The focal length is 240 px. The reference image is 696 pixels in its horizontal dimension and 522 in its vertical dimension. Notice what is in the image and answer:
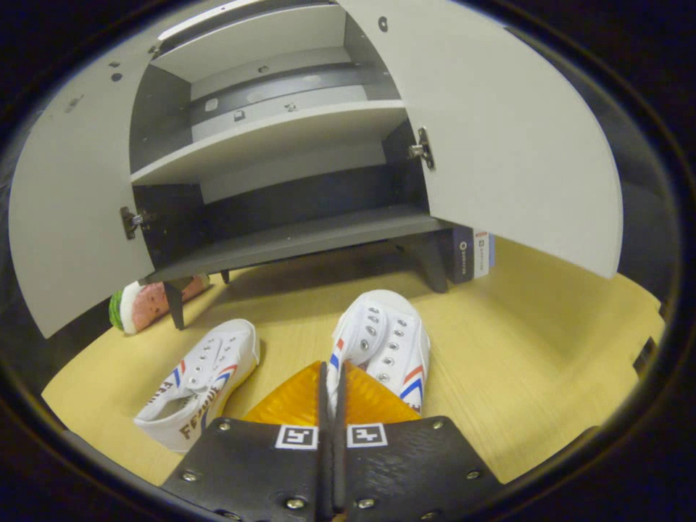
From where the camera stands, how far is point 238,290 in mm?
495

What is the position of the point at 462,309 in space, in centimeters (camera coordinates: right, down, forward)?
(17.0, 7.9, 30.7)

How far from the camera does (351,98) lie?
1.538 feet

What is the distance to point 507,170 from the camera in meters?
0.148

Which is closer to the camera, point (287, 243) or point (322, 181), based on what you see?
point (287, 243)

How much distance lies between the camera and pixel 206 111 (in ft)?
1.427

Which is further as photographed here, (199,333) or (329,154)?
(329,154)

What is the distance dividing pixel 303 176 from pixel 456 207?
392mm

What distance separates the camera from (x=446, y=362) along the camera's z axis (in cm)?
21.7

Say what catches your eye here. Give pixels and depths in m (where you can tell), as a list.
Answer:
- yellow wooden floor (518, 362)
- grey two-door shoe cabinet (300, 239): 0.321 m
- small dark box (470, 254): 0.353 m
- watermelon-slice plush toy (144, 304): 0.337 m

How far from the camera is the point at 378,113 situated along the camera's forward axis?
0.269m

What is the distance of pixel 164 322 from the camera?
0.370 meters

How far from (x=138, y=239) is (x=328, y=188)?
0.439 m

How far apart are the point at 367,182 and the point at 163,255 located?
0.493 meters

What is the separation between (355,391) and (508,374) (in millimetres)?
192

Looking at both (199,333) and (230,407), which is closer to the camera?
(230,407)

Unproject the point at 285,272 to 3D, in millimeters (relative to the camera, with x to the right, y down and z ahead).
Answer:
(-156, 32, 561)

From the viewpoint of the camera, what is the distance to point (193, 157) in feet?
0.872
